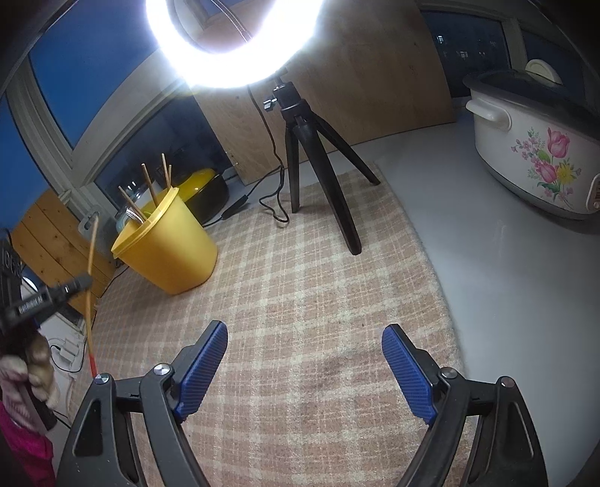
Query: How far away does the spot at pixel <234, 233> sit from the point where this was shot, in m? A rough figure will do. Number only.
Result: 0.41
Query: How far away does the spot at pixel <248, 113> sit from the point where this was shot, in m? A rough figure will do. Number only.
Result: 0.42
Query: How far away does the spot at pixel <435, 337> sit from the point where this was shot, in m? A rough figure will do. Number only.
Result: 0.16
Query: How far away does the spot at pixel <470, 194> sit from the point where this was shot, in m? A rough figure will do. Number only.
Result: 0.24
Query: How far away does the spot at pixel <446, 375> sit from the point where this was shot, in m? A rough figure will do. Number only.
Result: 0.07
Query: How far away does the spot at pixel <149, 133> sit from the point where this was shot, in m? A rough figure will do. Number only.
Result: 0.51
